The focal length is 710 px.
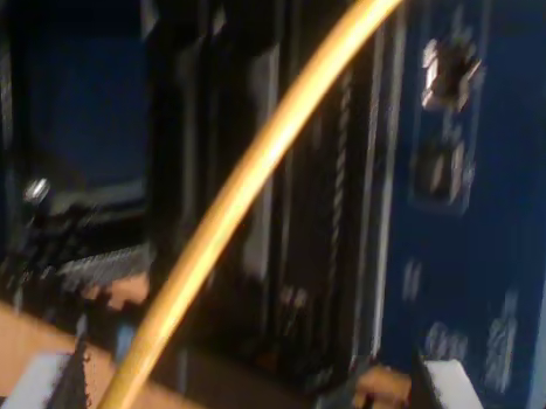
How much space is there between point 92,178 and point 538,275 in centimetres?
23.9

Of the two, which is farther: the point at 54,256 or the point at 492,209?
the point at 54,256

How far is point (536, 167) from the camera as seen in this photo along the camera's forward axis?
0.179 metres

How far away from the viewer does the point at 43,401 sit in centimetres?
10.9

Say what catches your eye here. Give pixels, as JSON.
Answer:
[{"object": "cable", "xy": [255, 175]}]

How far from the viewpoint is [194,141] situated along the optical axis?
0.713ft

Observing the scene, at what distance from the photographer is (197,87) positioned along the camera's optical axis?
21.5cm

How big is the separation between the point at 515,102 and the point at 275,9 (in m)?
0.069

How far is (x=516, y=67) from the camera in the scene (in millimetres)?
178

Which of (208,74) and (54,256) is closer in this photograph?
(208,74)

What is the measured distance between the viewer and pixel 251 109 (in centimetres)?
20.7

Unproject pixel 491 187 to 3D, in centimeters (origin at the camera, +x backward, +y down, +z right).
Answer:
(-18.6, -0.4, 5.6)

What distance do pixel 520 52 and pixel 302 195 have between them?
0.226ft

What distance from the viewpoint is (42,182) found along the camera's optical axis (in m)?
0.313

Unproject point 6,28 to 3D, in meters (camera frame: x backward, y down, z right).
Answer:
(-0.281, -0.070, -0.106)

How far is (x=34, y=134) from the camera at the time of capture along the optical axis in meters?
0.309

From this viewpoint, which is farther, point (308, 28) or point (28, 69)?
point (28, 69)

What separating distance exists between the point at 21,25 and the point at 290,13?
14.3 centimetres
